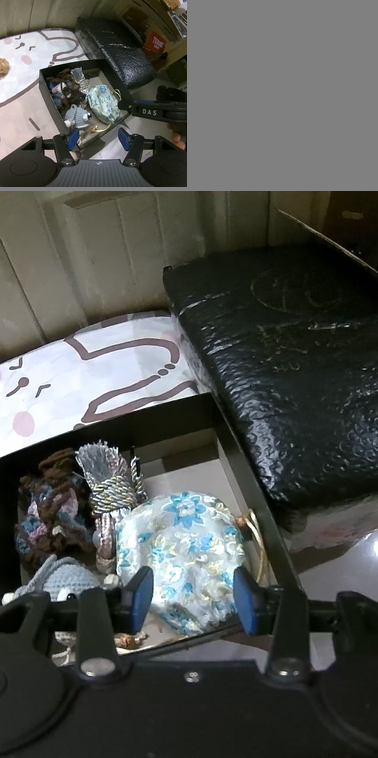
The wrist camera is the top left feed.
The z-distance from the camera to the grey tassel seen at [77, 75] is 25.5cm.
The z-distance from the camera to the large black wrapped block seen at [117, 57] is 32.7cm.
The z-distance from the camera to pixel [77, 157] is 20.6cm.
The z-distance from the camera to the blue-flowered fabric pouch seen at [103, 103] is 26.3cm.
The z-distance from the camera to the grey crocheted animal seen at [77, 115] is 20.5cm.
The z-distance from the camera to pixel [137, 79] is 32.9cm.
